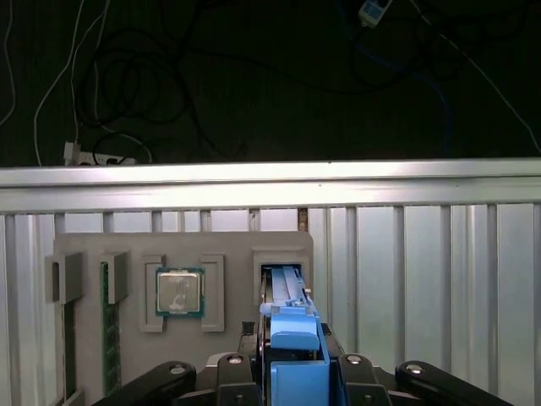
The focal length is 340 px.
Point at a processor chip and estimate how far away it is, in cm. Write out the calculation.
Position in the image: (179, 287)
Edge pixels: (157, 292), (203, 292)
Apparent size = 203 - 157 = 46 px
True size ≈ 3.5 cm
Depth = focal length × true size / apparent size = 340 × 3.5 / 46 = 25.9 cm
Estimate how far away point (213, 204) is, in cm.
27.5
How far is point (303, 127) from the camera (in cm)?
110.8
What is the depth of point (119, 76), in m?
1.103
